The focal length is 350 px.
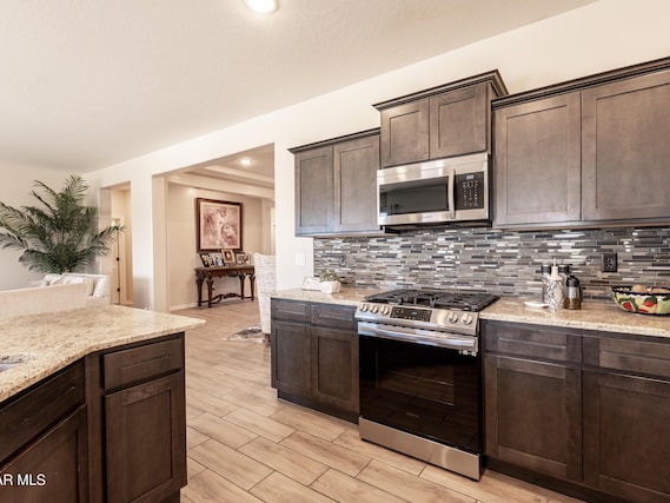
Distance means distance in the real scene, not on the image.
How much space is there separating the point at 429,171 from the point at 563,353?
1306 millimetres

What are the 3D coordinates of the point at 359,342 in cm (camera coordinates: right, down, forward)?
(17, 60, 234)

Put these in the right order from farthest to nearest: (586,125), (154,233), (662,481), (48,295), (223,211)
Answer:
(223,211), (154,233), (48,295), (586,125), (662,481)

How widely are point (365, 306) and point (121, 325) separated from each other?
136 centimetres

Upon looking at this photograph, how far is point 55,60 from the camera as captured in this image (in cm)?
277

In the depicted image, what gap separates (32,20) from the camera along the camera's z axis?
7.51ft

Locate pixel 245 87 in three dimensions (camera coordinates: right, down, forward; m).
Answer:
(-0.82, -1.50, 3.24)

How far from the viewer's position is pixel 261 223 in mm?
8865

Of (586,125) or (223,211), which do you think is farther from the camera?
(223,211)

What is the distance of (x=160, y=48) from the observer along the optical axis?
261 centimetres

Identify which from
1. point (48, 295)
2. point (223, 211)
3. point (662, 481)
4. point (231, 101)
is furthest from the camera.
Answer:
point (223, 211)

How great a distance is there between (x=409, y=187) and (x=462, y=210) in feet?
1.32

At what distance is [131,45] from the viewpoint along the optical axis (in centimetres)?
257

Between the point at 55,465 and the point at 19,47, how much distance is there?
2904mm

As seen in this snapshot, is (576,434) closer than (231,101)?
Yes

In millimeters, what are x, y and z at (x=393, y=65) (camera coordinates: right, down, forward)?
(482, -1520, 2870)

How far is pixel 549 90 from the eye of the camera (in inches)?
78.3

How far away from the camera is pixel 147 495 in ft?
5.17

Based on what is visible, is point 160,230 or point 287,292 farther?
point 160,230

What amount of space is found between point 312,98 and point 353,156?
107 cm

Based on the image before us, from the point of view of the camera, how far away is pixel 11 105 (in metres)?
3.59

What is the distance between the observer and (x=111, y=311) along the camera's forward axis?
208 centimetres

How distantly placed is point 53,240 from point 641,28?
26.3ft
